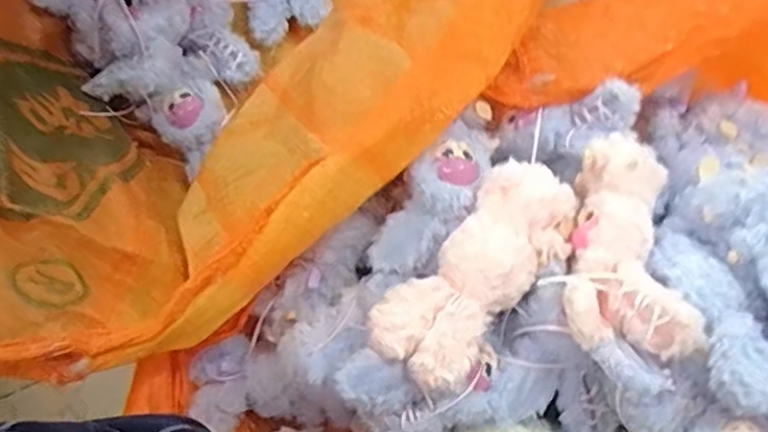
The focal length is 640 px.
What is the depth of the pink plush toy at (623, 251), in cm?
59.1
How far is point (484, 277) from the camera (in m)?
0.580
